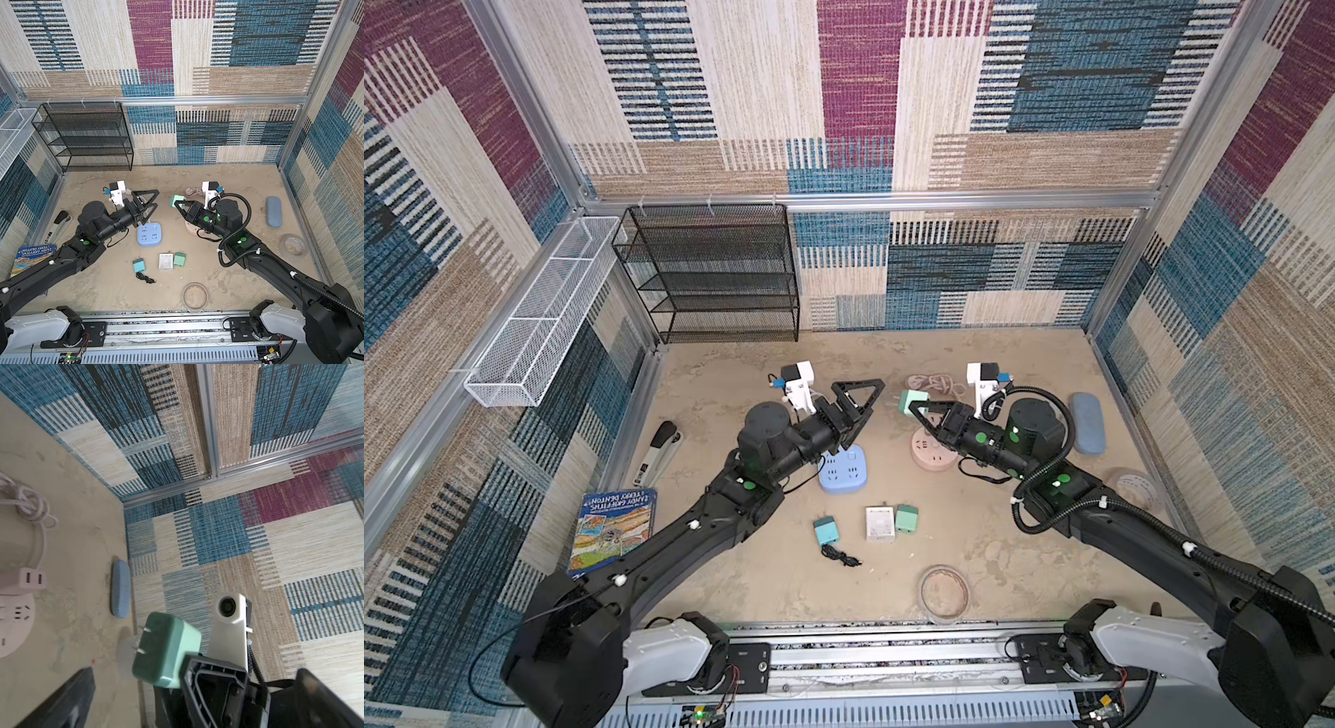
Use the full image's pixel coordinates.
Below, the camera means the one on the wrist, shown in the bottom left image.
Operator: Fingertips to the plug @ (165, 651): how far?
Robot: 0.052 meters
